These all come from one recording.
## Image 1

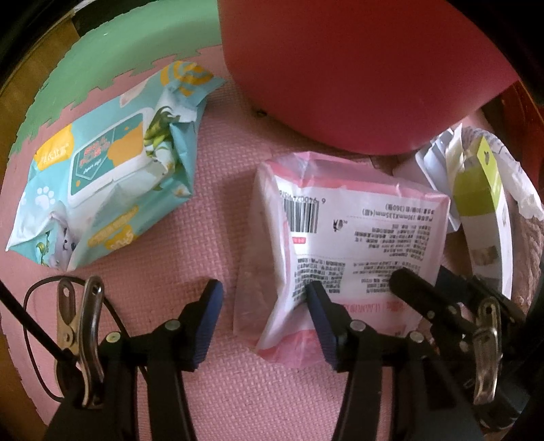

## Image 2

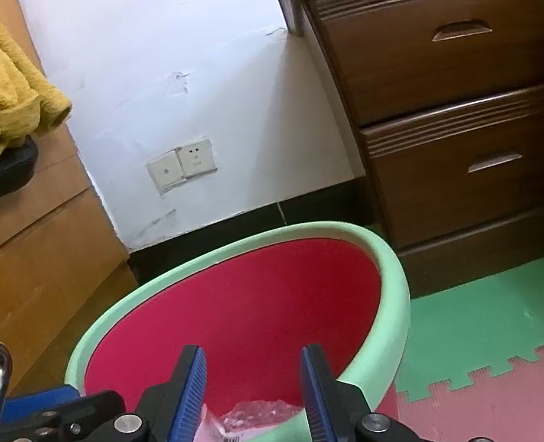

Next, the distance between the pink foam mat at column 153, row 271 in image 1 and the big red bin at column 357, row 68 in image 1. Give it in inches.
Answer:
Best guess: 6.4in.
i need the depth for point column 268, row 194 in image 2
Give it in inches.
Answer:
About 36.0in.
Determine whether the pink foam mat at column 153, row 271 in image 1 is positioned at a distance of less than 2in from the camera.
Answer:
No.
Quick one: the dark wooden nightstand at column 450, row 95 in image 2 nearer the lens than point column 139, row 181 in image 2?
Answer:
Yes.
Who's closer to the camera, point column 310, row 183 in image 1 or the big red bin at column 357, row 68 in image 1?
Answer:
That would be the big red bin at column 357, row 68 in image 1.
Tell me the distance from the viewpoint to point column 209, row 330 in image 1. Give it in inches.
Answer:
I'd say 3.4in.
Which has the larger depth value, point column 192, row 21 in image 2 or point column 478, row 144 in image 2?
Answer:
Point column 192, row 21 in image 2 is deeper.
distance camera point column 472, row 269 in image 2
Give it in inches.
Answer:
Its depth is about 21.0in.
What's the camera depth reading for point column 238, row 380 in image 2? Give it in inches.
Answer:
About 14.7in.
